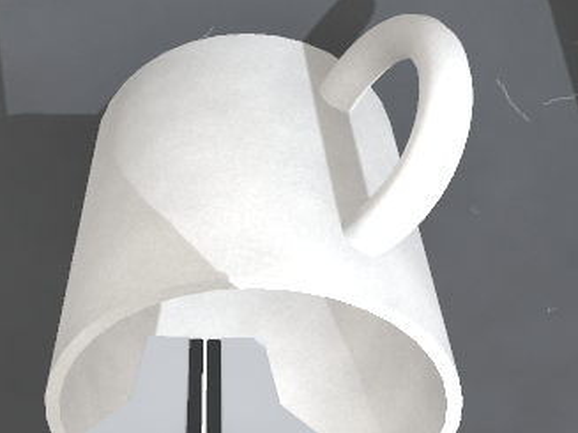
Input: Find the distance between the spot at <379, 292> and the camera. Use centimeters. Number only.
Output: 16.3
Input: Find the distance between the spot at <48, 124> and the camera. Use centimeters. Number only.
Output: 23.5
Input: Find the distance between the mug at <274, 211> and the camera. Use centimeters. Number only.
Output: 16.9
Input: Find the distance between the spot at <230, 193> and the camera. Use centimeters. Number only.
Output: 17.2
